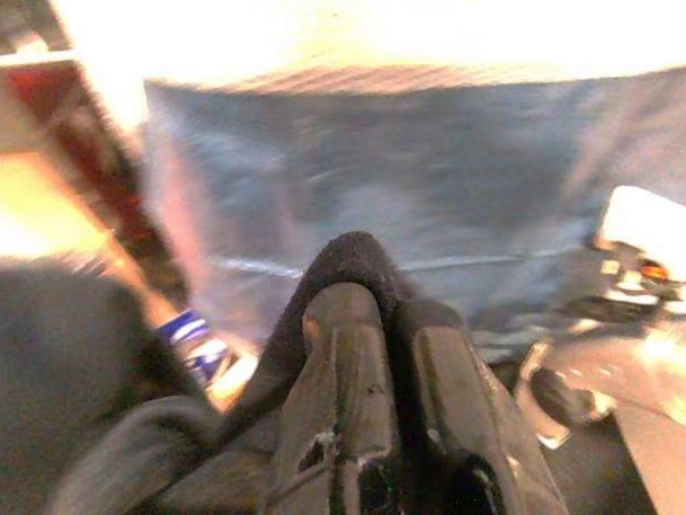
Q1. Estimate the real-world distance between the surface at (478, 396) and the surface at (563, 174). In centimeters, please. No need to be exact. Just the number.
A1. 33

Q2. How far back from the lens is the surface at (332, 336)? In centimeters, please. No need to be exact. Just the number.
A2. 7

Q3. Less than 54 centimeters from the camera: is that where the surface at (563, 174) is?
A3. Yes.

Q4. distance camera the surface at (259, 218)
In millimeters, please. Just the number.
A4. 348

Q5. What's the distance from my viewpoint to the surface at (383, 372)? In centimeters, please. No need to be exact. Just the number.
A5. 7

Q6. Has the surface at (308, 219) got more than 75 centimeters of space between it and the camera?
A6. No.

